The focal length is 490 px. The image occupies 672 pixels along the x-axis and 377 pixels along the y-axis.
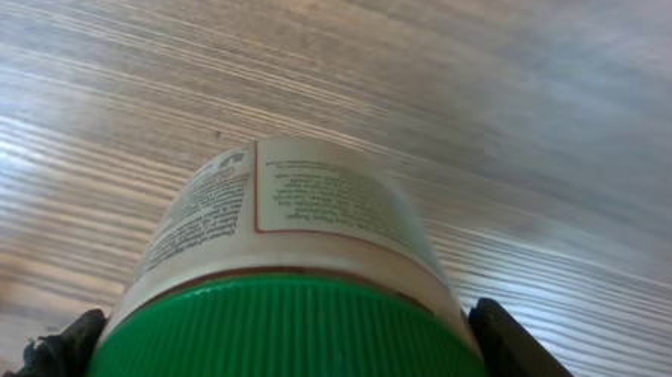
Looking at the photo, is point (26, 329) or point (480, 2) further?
point (26, 329)

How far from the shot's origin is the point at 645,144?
287 mm

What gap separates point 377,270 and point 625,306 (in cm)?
33.7

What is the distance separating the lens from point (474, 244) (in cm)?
31.3

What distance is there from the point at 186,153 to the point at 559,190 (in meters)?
0.215

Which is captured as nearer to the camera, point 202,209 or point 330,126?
point 202,209

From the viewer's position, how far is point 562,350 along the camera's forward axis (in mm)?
365

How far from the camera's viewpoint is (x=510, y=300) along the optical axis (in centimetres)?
33.7

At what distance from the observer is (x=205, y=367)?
0.060 m

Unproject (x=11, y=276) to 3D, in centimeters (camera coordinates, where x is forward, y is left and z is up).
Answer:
(29.5, 20.5, -5.6)

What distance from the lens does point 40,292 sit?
0.994 feet

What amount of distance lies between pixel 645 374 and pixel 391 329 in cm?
40.2

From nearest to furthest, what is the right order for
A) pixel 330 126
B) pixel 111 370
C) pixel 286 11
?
1. pixel 111 370
2. pixel 286 11
3. pixel 330 126

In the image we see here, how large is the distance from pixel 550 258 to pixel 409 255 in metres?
0.266

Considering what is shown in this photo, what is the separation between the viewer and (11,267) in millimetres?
291

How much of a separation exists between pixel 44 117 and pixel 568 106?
0.919ft

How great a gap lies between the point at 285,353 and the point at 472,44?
0.732 feet

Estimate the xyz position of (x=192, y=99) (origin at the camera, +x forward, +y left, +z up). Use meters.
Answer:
(0.249, 0.075, 0.047)

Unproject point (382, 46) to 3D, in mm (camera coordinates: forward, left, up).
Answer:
(246, -23, 72)

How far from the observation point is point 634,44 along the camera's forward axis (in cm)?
25.8

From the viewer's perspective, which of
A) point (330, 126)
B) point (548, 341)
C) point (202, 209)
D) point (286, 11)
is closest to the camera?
point (202, 209)

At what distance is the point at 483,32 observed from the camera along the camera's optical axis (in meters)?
0.248

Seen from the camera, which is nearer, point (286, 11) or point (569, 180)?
point (286, 11)
